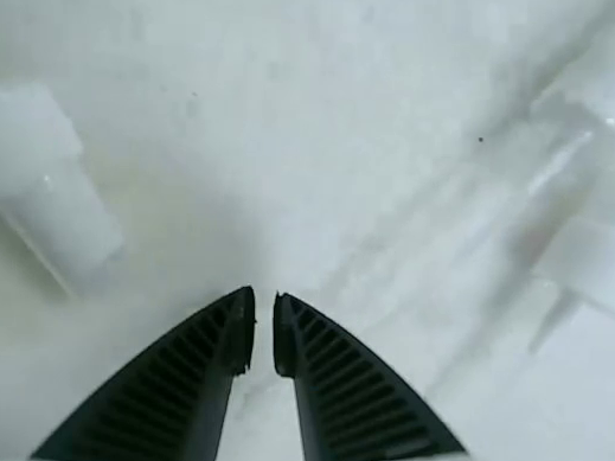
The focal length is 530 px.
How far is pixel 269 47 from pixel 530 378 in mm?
115

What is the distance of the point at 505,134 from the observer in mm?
139

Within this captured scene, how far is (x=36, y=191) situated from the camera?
0.108 metres

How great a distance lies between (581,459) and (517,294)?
59 millimetres

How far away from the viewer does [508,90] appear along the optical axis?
0.450ft

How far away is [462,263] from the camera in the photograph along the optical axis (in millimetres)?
144

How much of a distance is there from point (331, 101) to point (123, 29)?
5.0cm

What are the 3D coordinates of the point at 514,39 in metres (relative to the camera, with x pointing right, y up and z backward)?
(0.051, 0.047, -0.135)

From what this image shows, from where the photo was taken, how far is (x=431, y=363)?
147 mm

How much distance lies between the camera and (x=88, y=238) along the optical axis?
0.119 metres

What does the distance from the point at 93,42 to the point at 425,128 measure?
3.17 inches

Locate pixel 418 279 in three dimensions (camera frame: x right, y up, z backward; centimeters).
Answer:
(3.0, -1.3, -14.2)

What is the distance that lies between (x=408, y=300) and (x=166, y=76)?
83 millimetres

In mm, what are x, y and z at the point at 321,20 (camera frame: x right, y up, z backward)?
(3, 49, -127)

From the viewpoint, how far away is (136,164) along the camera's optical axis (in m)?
0.125

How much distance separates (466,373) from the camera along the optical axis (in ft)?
0.492

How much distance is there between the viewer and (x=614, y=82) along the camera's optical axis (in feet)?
0.422

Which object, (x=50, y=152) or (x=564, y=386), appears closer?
(x=50, y=152)

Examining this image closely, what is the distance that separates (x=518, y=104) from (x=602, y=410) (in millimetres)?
94
